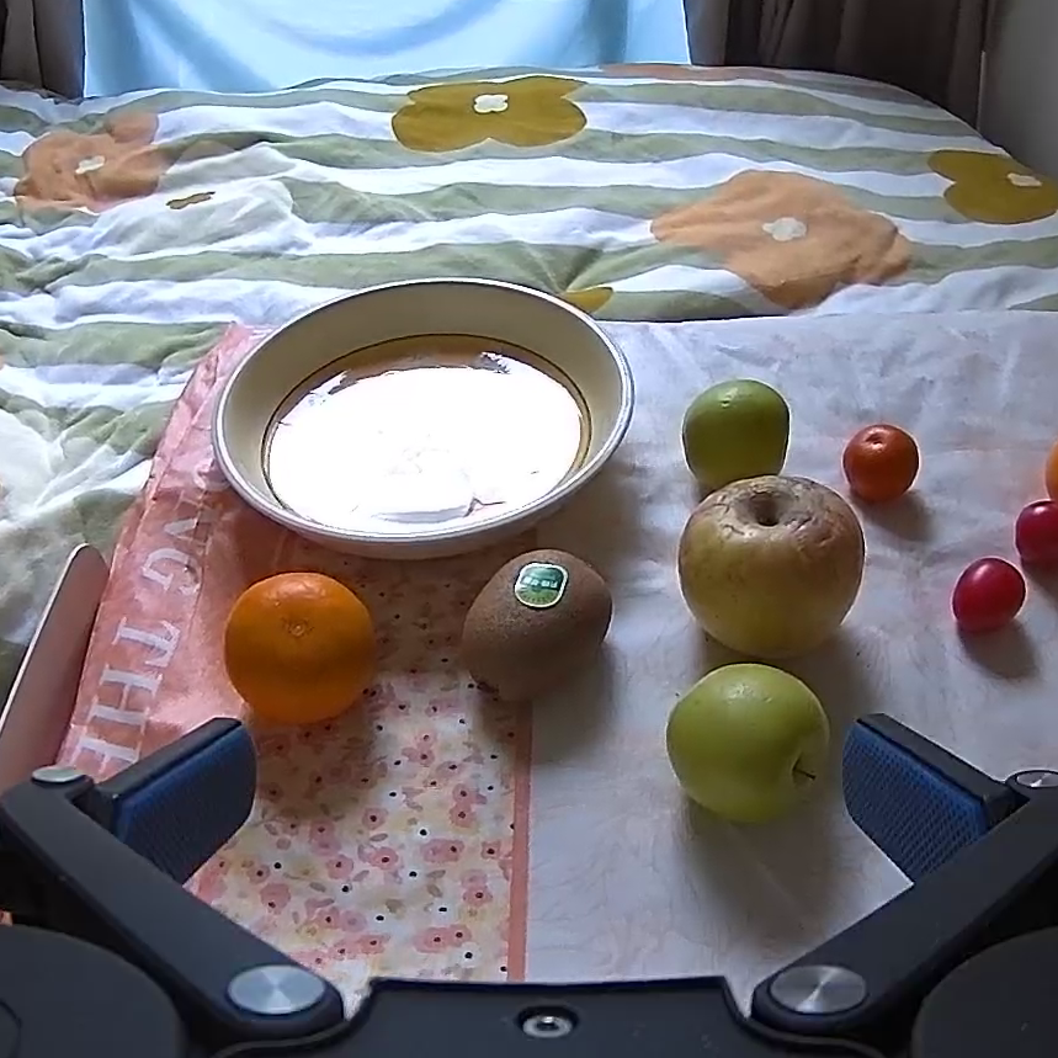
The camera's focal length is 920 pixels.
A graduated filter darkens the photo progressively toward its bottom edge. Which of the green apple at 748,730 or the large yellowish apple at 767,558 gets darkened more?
the green apple

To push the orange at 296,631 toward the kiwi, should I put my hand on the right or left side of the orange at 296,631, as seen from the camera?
left

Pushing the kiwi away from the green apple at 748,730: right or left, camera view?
left

